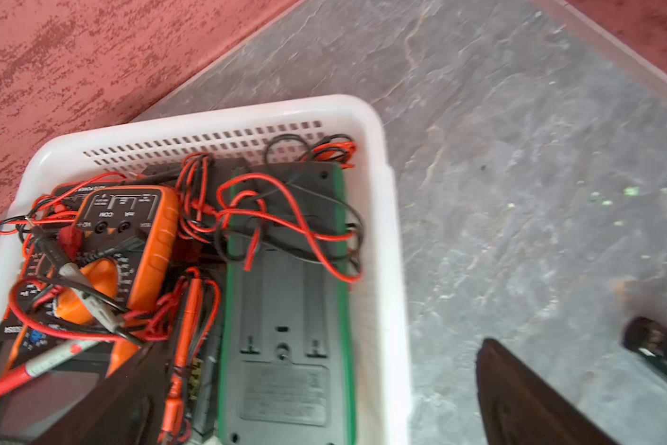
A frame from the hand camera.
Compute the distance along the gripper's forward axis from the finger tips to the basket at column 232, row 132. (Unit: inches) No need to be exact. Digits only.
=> 8
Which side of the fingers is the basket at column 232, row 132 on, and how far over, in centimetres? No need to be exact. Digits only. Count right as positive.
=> -8
